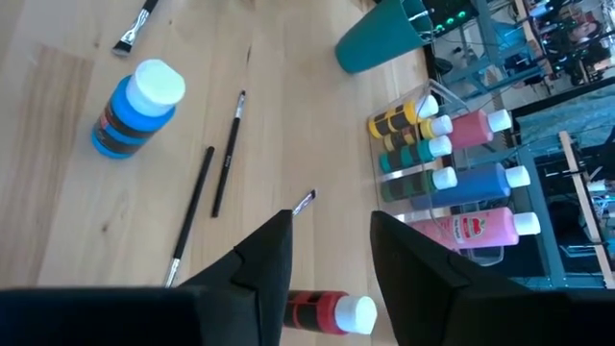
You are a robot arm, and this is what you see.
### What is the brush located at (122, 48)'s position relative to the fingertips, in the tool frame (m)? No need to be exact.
Left 0.16 meters / up 0.06 meters / forward 0.18 meters

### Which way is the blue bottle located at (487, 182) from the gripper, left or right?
Right

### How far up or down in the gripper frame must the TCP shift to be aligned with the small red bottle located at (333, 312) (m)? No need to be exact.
Down 0.13 meters

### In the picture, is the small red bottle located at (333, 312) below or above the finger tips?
Below

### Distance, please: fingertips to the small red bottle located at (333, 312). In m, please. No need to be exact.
0.16 meters

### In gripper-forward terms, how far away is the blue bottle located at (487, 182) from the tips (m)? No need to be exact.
0.31 meters

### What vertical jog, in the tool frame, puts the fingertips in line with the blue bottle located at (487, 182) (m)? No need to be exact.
Down 0.11 meters

